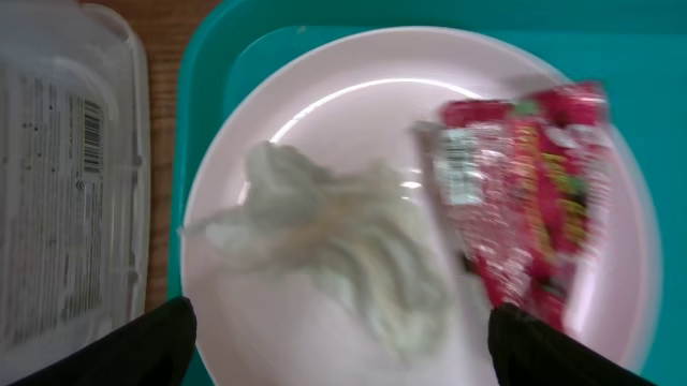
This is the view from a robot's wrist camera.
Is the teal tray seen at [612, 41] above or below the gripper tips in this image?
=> above
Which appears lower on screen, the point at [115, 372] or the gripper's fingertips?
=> the point at [115, 372]
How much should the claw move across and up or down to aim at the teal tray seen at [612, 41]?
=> right by 129 mm, then up by 65 mm
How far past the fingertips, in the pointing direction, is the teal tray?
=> 110 mm
